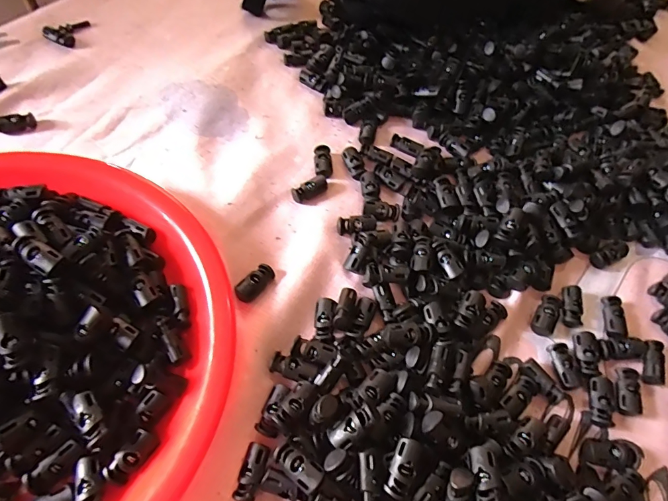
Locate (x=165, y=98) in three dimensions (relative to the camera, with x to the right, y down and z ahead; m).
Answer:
(-0.142, -0.128, 0.343)

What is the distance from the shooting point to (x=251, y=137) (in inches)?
13.07

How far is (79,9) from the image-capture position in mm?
395

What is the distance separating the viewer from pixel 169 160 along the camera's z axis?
1.024ft

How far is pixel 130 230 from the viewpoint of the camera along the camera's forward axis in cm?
25.8

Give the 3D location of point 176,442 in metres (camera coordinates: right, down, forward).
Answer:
(-0.080, 0.097, 0.205)

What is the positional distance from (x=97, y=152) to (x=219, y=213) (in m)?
0.116

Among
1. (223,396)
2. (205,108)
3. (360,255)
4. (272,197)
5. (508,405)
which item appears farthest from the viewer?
(205,108)

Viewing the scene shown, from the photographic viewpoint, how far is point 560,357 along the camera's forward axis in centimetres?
25.3

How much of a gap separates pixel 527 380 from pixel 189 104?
323 mm

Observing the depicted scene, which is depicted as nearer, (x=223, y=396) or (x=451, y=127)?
(x=223, y=396)

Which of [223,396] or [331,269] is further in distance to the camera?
[331,269]

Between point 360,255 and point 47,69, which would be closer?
point 360,255

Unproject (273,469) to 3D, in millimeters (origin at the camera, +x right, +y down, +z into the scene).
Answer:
(-31, 111, 206)

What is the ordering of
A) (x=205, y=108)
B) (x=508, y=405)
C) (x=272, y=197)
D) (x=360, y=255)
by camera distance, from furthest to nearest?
(x=205, y=108), (x=272, y=197), (x=360, y=255), (x=508, y=405)

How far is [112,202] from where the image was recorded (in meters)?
0.270

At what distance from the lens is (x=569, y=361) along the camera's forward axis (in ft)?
0.826

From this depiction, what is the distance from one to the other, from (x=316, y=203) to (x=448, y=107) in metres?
0.149

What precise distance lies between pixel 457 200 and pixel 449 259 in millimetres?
51

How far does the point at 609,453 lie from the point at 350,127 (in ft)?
0.940

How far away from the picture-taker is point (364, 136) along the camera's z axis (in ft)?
1.105

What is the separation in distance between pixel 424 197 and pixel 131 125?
24.0 cm

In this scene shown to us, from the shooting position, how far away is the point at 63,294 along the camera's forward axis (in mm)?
220
